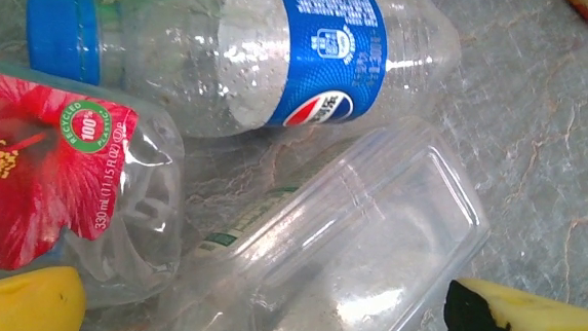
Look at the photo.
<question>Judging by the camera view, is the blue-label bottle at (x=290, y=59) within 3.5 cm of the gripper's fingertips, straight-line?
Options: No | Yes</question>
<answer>No</answer>
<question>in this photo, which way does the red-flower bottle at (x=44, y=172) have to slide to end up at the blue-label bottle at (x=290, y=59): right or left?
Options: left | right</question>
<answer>right</answer>
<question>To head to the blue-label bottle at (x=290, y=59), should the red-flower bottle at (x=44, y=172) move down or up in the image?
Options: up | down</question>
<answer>up</answer>
